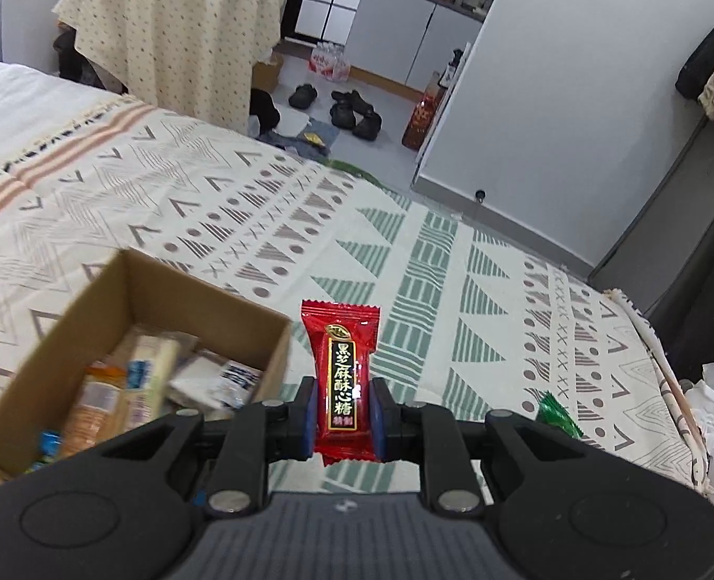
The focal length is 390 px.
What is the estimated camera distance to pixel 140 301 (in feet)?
0.96

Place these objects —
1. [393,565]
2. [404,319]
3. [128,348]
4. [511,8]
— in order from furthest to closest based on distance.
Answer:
[511,8] > [404,319] > [128,348] > [393,565]

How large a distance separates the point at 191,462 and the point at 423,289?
1.389 ft

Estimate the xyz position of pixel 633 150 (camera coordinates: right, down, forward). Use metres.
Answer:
(1.064, -0.533, 1.150)

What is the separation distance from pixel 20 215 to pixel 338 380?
500mm

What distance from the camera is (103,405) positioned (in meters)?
0.21

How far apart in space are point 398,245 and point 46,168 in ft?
1.80

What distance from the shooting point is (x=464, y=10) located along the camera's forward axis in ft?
6.29

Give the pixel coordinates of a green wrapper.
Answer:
(556, 415)

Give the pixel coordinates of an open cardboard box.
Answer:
(264, 357)

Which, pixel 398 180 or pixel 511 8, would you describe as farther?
pixel 398 180

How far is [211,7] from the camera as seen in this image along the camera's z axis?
1.992ft

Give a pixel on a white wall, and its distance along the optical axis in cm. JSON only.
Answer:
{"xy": [584, 74], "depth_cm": 106.7}

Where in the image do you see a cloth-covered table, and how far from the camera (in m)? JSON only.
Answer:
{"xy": [175, 32], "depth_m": 0.623}

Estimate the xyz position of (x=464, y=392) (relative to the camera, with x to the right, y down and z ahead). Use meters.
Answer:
(0.113, 0.107, 0.388)

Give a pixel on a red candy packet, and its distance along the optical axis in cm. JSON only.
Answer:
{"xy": [342, 373], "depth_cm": 14.5}

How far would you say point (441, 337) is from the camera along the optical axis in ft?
1.42

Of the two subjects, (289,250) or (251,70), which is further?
(251,70)

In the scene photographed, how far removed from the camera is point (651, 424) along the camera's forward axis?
39.6 cm

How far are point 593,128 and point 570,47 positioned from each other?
1.055 ft

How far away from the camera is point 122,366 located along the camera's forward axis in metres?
0.28

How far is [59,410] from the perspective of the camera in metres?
0.21
